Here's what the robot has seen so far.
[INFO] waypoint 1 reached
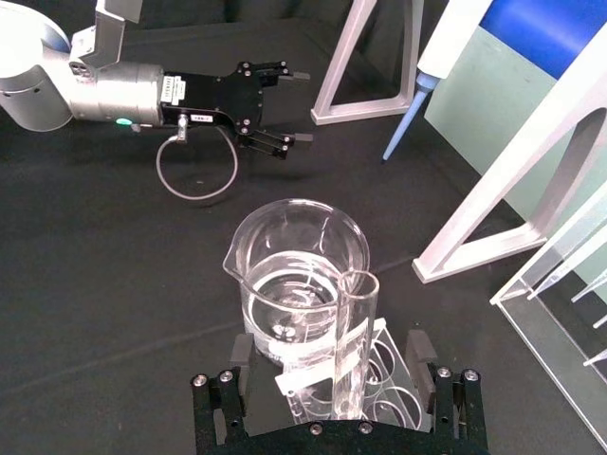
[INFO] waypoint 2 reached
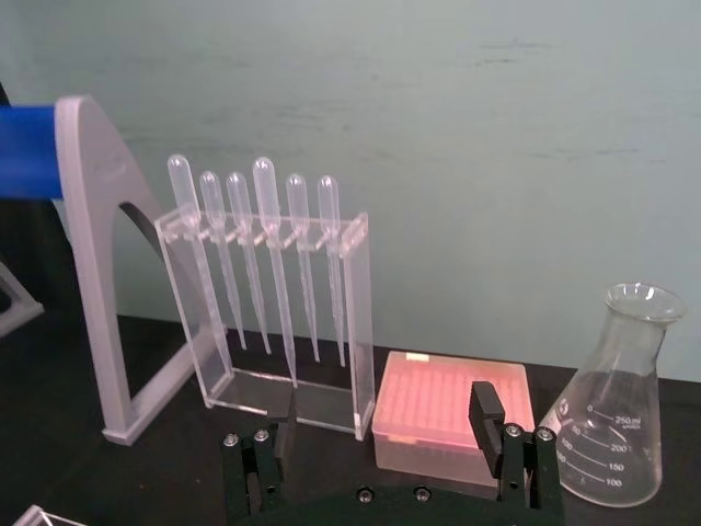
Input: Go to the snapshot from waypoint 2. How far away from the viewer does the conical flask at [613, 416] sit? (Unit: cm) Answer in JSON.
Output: {"value_cm": 28.1}
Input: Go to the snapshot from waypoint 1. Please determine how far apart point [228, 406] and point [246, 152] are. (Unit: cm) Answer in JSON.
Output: {"value_cm": 38.7}
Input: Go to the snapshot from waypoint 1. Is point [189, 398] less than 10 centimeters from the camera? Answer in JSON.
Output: {"value": false}
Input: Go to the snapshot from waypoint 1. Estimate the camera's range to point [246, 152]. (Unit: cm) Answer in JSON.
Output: {"value_cm": 48.6}
